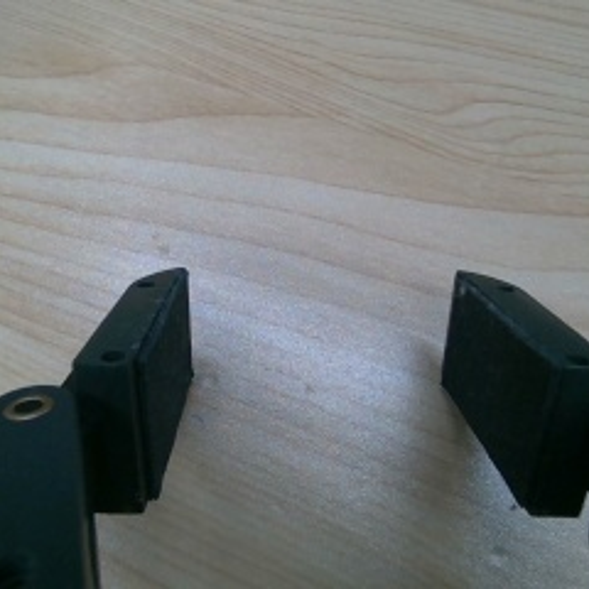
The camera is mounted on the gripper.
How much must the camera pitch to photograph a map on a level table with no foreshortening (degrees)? 29
